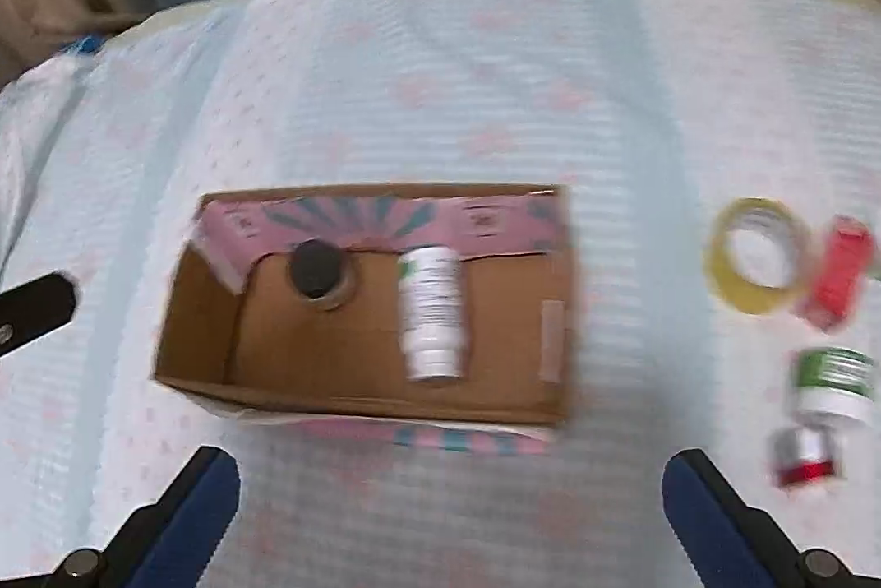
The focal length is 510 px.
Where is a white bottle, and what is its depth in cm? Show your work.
Position in the image: (434, 317)
Edges: (429, 247), (435, 379)
Apparent span = √((435 − 429)² + (379 − 247)²) = 132 px
Actual span ≈ 10.7 cm
Distance = focal length × actual span ÷ apparent span = 510 × 10.7 ÷ 132 = 41.3 cm
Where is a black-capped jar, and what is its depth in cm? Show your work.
Position in the image: (319, 269)
Edges: (294, 249), (350, 296)
Apparent span = √((350 − 294)² + (296 − 249)²) = 73 px
Actual span ≈ 6.5 cm
Distance = focal length × actual span ÷ apparent span = 510 × 6.5 ÷ 73 = 45.4 cm
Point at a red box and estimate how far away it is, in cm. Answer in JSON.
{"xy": [837, 271], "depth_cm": 33.5}
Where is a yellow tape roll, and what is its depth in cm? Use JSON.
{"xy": [758, 256], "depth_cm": 39.5}
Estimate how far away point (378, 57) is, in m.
0.562
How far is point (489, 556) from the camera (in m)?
0.353
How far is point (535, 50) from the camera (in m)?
0.519
